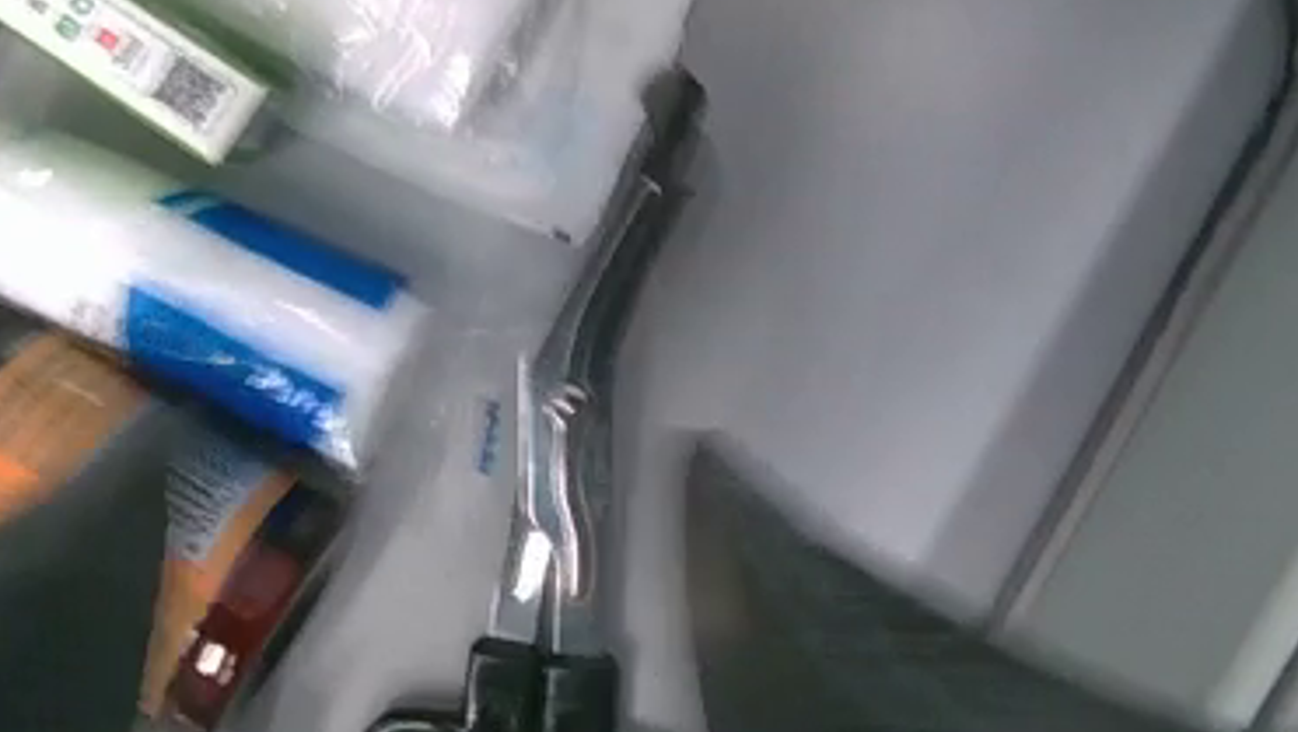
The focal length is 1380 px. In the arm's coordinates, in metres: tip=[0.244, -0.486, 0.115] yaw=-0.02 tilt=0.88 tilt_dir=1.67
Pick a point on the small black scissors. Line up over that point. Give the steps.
Small black scissors: pixel (537, 719)
Where the gripper would land: (524, 388)
Gap right in the picture ≈ 0.003 m
Gap up in the picture ≈ -0.057 m
Picture right, in the arm's axes = (cos(yaw), sin(yaw)) = (cos(-0.02), sin(-0.02)) = (1.000, -0.020)
Picture up, in the arm's axes = (-sin(yaw), cos(yaw)) = (0.020, 1.000)
Move = gap right × picture right + gap up × picture up = 0.003 × (1.000, -0.020) + (-0.057) × (0.020, 1.000) = (0.002, -0.057) m
New position = tip + move = (0.244, -0.486) + (0.002, -0.057) = (0.246, -0.543) m
Distance to move = √(0.002² + (-0.057)²) = 0.057 m
Lined up before moving (within 0.02 m)? 0.057 ≥ 0.02, so no
